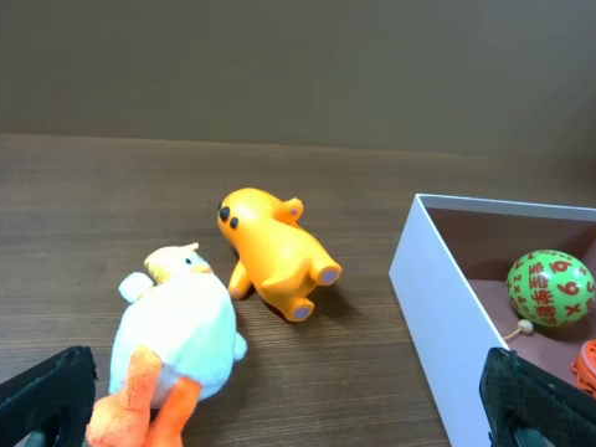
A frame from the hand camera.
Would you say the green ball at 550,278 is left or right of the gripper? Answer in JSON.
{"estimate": "right"}
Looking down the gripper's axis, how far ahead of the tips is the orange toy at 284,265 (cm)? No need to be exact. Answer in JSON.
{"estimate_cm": 19}
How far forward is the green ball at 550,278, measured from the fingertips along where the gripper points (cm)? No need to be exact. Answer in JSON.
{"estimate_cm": 20}
